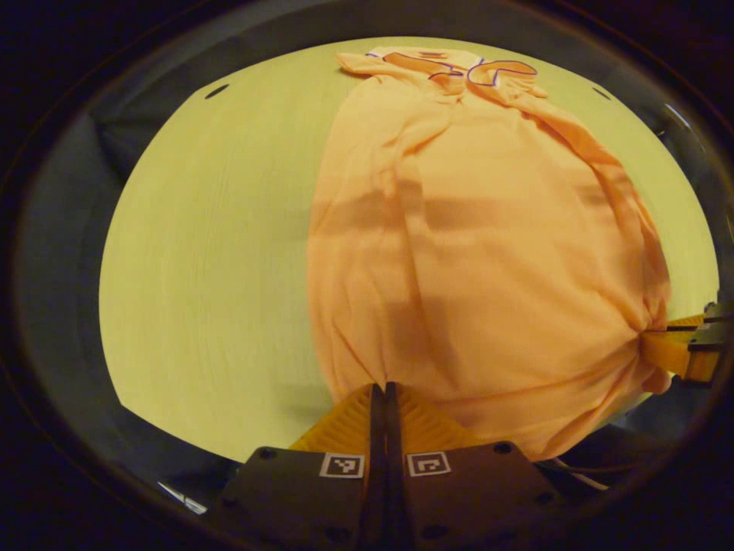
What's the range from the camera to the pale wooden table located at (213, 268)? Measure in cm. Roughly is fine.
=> Depth: 17 centimetres.
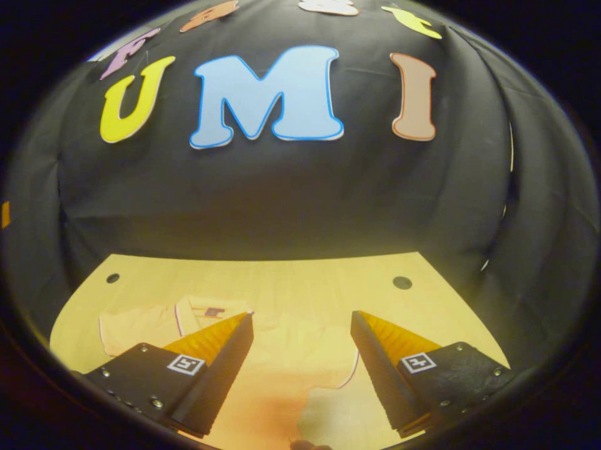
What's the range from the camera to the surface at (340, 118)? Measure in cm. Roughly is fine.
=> Depth: 41 centimetres.
